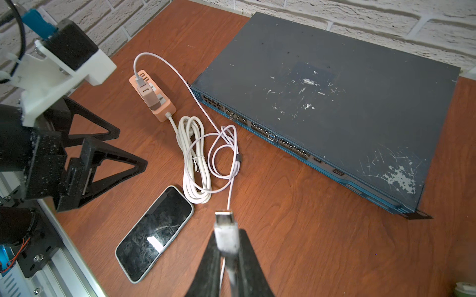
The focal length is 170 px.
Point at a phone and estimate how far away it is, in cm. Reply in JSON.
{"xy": [142, 245], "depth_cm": 30.2}
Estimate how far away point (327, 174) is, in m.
0.309
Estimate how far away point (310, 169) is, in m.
0.322
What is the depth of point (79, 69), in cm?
15.8
